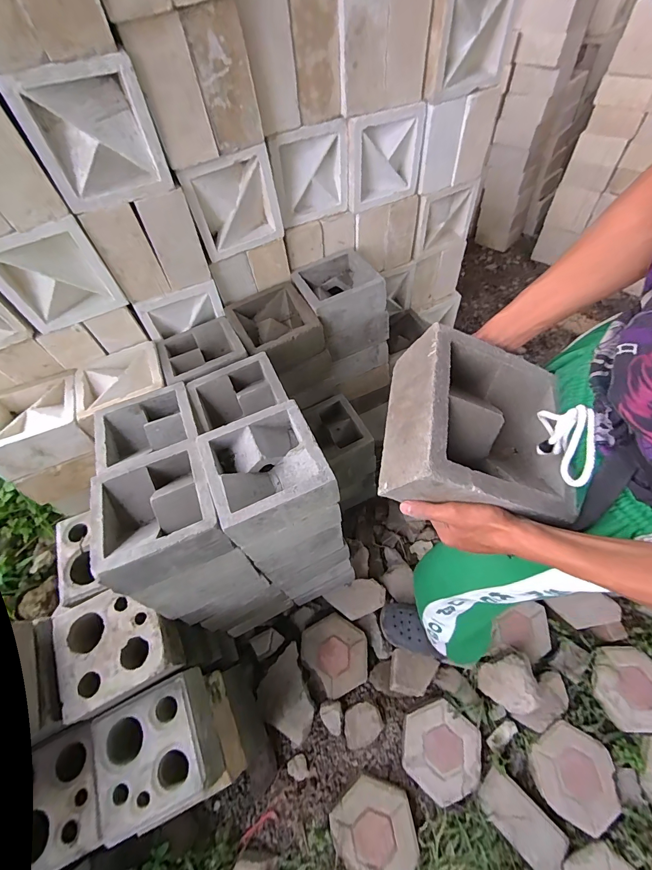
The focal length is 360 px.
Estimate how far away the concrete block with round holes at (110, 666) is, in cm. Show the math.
Edge pixels: (56, 678), (177, 631)
Physical size: about 26.7 cm
Size in the image = sqrt((177 - 56)^2 + (678 - 631)^2) = 130 px
Depth = focal length * physical size / size in the image = 360 * 26.7 / 130 = 73.9 cm
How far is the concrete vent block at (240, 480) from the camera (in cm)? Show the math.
Edge pixels: (245, 417), (296, 545)
Physical size: about 25.5 cm
Size in the image = sqrt((296 - 245)^2 + (545 - 417)^2) = 138 px
Depth = focal length * physical size / size in the image = 360 * 25.5 / 138 = 66.5 cm
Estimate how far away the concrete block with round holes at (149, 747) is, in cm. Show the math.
Edge pixels: (198, 669), (105, 847)
Physical size: about 39.8 cm
Size in the image = sqrt((198 - 105)^2 + (847 - 669)^2) = 201 px
Depth = focal length * physical size / size in the image = 360 * 39.8 / 201 = 71.3 cm
